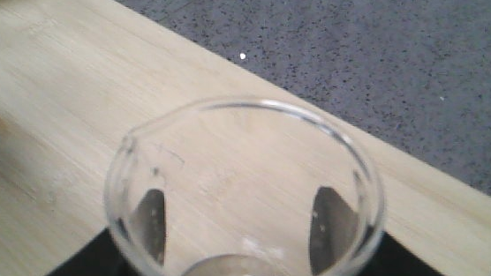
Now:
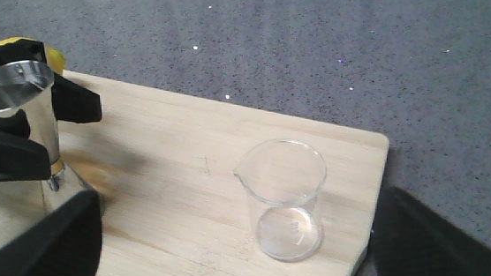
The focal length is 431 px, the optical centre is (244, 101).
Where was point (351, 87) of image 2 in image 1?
[442, 96]
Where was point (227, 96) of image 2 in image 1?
[242, 55]
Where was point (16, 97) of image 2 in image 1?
moved
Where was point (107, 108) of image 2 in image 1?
[48, 21]
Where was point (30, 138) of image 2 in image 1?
moved
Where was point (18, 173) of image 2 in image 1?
moved
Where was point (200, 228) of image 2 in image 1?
out of view
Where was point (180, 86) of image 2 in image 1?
[178, 21]
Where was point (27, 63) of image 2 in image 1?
moved
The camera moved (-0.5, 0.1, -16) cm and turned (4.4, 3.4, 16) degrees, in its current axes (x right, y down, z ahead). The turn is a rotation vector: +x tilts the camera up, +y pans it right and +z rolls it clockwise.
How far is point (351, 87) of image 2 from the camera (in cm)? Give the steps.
Same point in image 1: (442, 96)
Lens distortion: small
Without the rotation = (442, 96) rotated by (-4.4, -3.4, -16) degrees = (407, 79)
Shift in x = 407 - 351 = 56 px
Pixels from centre = 407 - 244 = 163 px
Depth = (focal length * move right - pixels from centre * move ahead) / shift = (431 * (-0.5) - 163 * (-16)) / 56 = (-215.5 - (-2608)) / 56 = 2392.5 / 56 = 42.7 cm
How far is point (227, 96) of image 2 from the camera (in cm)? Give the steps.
Same point in image 1: (242, 55)
Lens distortion: small
Without the rotation = (242, 55) rotated by (-4.4, -3.4, -16) degrees = (209, 94)
Shift in x = 209 - 227 = -18 px
Pixels from centre = 209 - 244 = -35 px
Depth = (focal length * move right - pixels from centre * move ahead) / shift = (431 * (-0.5) - (-35) * (-16)) / (-18) = (-215.5 - 560) / (-18) = -775.5 / (-18) = 43.1 cm
